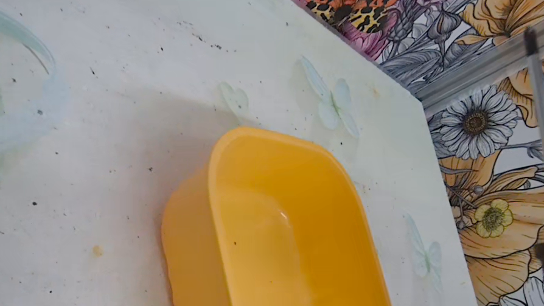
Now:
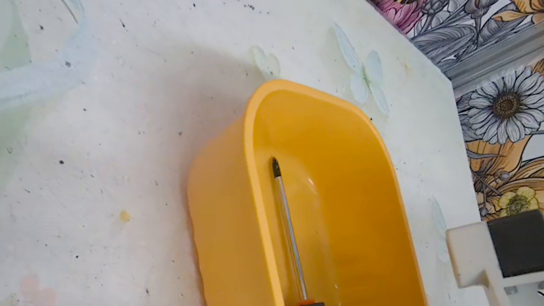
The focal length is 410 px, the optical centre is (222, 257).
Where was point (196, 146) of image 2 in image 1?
[166, 180]
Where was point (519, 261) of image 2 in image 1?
moved
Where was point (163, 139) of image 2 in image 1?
[134, 175]
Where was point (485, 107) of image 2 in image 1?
[456, 125]
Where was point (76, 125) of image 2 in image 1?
[49, 167]
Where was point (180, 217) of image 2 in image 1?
[152, 248]
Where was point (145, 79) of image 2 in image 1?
[115, 121]
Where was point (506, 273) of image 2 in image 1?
moved
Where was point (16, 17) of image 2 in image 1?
out of view
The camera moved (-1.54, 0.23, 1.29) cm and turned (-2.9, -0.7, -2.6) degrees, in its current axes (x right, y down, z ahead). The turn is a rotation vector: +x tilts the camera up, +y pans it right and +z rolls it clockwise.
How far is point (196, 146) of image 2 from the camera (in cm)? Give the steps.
Match in image 1: (166, 180)
Lens distortion: small, but non-square pixels can throw off triangulation
Estimated depth: about 27.2 cm
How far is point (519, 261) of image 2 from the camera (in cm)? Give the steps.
Match in image 1: it moved, so can't triangulate
Estimated depth: about 21.7 cm
